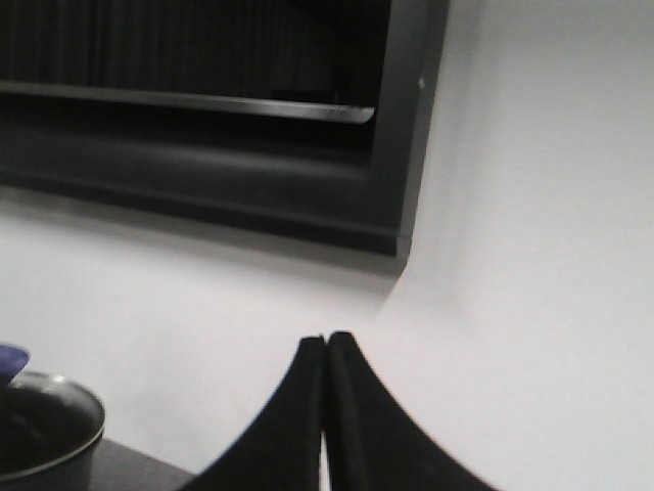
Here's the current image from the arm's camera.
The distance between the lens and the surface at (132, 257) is 25.9 in.
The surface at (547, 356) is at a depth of 18.6 in.
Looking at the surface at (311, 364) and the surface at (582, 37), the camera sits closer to the surface at (311, 364).
